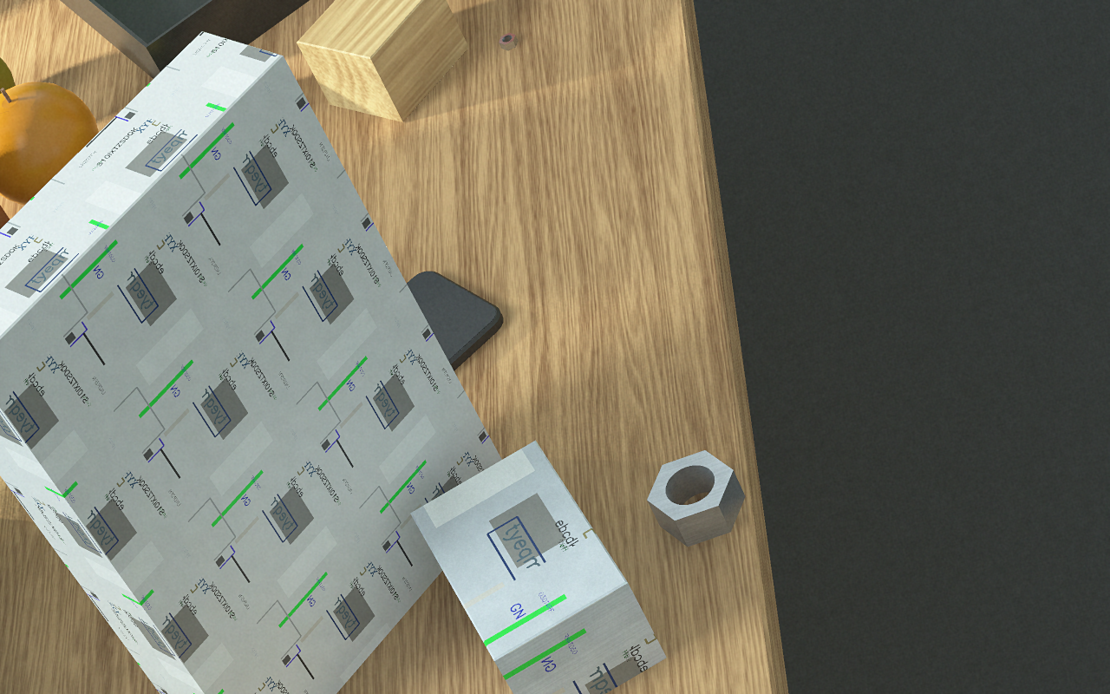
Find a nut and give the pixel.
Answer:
(508,42)

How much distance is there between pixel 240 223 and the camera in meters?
1.208

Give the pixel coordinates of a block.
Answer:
(382, 53)

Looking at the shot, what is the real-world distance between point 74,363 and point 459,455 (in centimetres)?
25.4

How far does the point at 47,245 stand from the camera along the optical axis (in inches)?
45.70

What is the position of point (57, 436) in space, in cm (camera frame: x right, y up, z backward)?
(-21.1, -3.8, -116.4)

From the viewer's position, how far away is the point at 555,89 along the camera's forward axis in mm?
1610

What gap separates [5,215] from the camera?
5.553 ft

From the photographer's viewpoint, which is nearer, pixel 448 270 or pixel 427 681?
pixel 427 681

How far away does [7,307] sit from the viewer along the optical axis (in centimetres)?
114.0

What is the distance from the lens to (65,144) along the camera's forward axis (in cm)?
166.3

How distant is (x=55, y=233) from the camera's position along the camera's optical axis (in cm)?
116.5

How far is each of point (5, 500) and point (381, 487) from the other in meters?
0.303

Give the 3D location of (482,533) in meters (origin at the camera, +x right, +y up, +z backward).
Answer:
(-0.034, -0.088, -1.295)

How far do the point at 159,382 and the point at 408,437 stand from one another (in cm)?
16.5

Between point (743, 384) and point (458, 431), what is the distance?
6.39 inches

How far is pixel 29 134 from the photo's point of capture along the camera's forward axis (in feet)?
5.432

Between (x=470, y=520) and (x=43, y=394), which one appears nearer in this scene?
(x=43, y=394)
